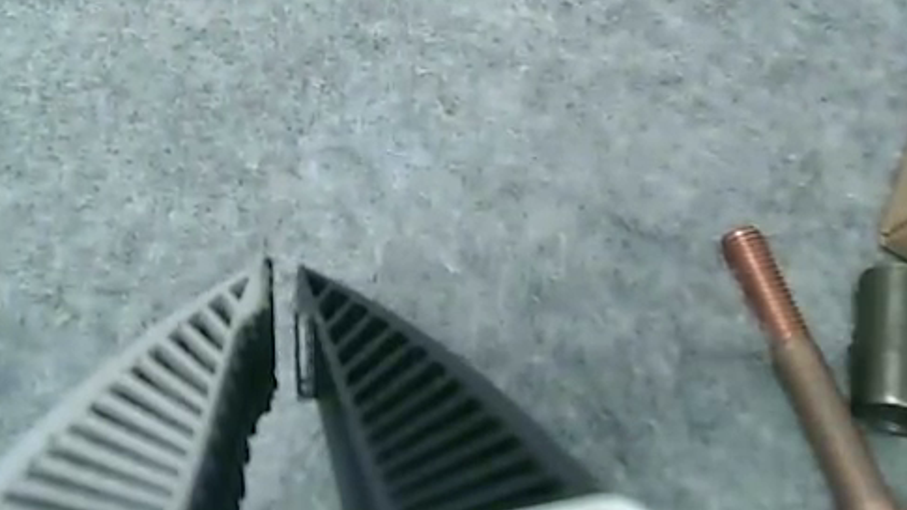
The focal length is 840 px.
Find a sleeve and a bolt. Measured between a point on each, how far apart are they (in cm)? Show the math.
Sleeve: at (900, 350), depth: about 17.5 cm
Bolt: at (812, 406), depth: about 17.4 cm
Offset across the image: about 2.2 cm
Depth offset = 17.5 - 17.4 = 0.1 cm
Total distance = sqrt(offset across the image^2 + depth offset^2) = sqrt(2.2^2 + 0.1^2) = 2.2 cm
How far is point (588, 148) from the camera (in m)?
0.207
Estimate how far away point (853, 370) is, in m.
0.182
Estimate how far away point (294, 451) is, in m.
0.173
